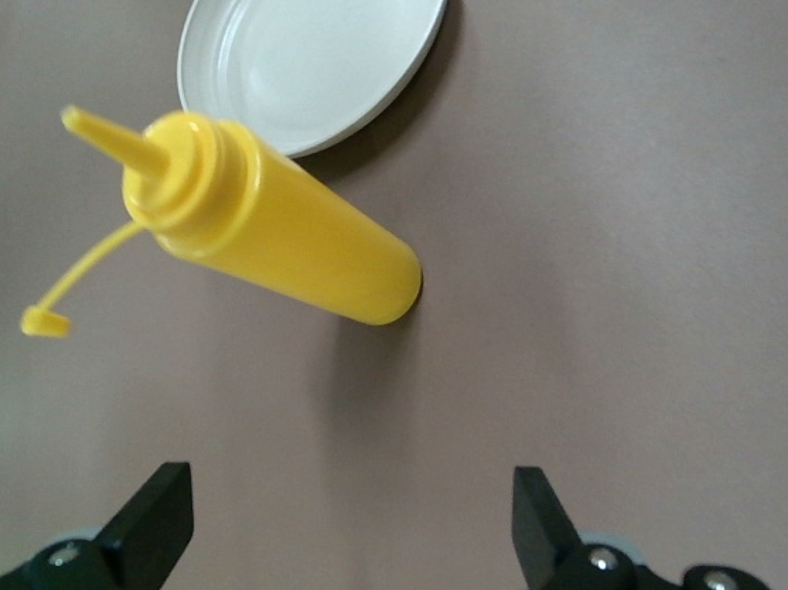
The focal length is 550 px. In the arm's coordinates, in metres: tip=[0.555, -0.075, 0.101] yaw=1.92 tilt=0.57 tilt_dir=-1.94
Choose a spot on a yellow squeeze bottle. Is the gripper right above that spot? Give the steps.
Yellow squeeze bottle: pixel (222, 200)
Spot straight below the gripper: (467, 455)
Offset right in the picture ≈ -0.023 m
Offset up in the picture ≈ 0.078 m
Picture right, in the arm's axes = (cos(yaw), sin(yaw)) = (cos(1.92), sin(1.92)) = (-0.342, 0.940)
Picture up, in the arm's axes = (-sin(yaw), cos(yaw)) = (-0.940, -0.342)
Move = offset right × picture right + offset up × picture up = -0.023 × (-0.342, 0.940) + 0.078 × (-0.940, -0.342) = (-0.065, -0.048) m
Goal = tip + move = (0.555, -0.075) + (-0.065, -0.048) = (0.490, -0.123) m
Length of the move = √((-0.065)² + (-0.048)²) = 0.081 m
Lined up (within 0.02 m)? 0.081 ≥ 0.02, so no
